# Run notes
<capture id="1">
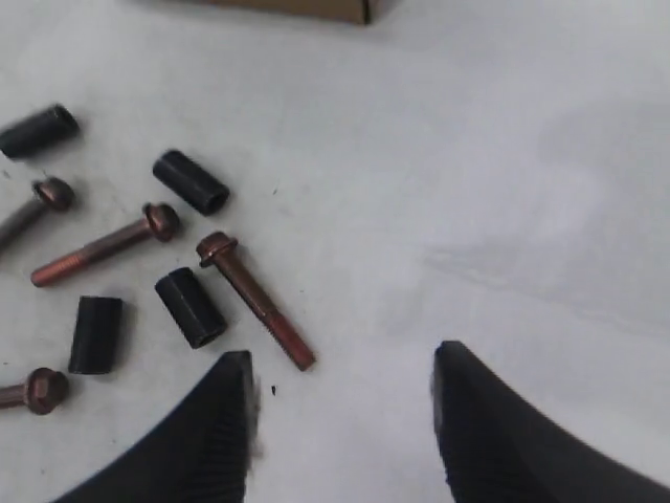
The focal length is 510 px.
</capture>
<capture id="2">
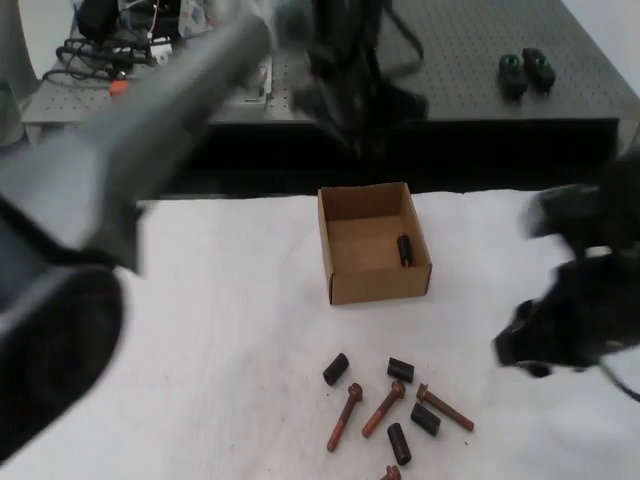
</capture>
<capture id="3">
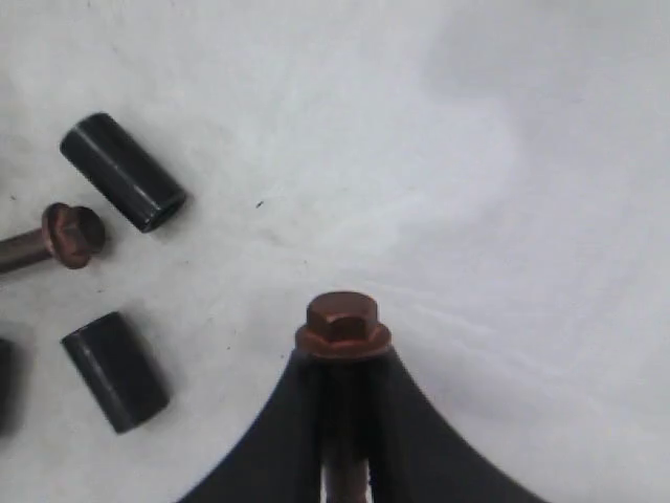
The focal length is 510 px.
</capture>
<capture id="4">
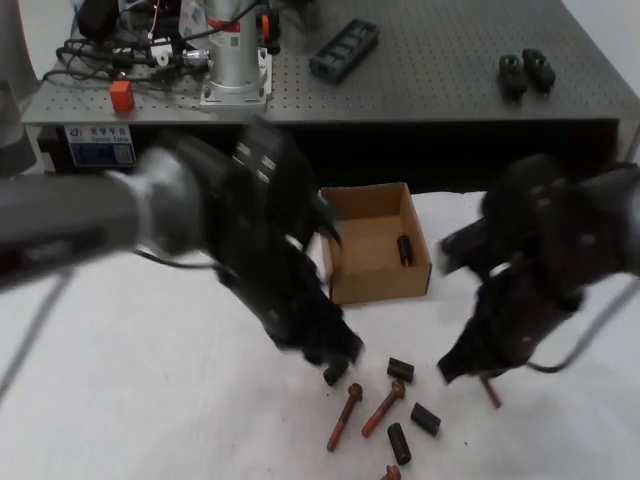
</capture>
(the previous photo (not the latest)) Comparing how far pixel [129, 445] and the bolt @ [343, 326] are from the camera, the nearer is the bolt @ [343, 326].
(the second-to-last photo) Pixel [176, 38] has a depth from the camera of 163 mm.
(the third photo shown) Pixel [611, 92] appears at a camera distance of 172 mm.
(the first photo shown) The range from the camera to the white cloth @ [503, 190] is 237 mm.
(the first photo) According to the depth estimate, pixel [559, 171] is 237 mm from the camera.
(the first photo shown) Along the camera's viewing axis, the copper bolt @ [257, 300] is 229 mm out.
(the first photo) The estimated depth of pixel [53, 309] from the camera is 245 mm.
